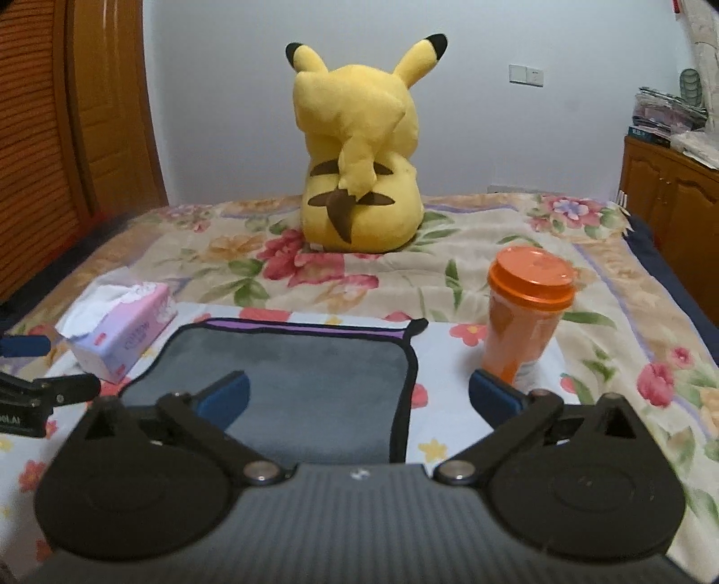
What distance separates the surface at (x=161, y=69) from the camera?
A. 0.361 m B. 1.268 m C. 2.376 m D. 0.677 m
B
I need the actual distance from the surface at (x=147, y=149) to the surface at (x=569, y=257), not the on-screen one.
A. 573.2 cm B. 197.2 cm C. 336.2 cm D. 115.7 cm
B
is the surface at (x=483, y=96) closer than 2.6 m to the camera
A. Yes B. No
A
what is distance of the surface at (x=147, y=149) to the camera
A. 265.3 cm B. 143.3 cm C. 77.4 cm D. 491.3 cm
B
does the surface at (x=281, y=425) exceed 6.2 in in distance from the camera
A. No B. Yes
B
